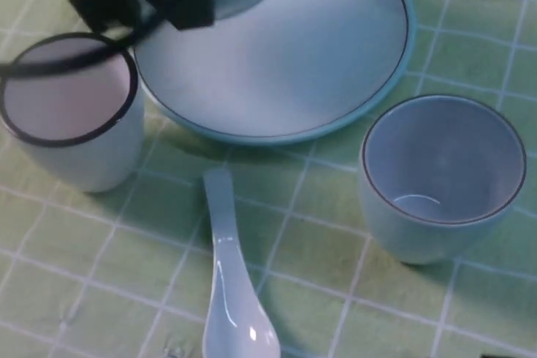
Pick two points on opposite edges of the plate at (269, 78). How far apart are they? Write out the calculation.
Actual size ≈ 17.3 cm
Opposite edges: (169, 117), (410, 1)
Size in pixels = √((410 - 169)² + (117 - 1)²) = 267 px
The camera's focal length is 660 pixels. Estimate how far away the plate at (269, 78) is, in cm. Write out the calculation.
Distance = focal length · actual size / size in pixels = 660 · 17.3 / 267 = 42.8 cm
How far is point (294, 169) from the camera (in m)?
0.404
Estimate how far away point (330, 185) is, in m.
0.396
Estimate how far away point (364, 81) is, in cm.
41.0
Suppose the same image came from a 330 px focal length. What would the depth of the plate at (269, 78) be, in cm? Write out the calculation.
Distance = focal length · actual size / size in pixels = 330 · 17.3 / 267 = 21.4 cm
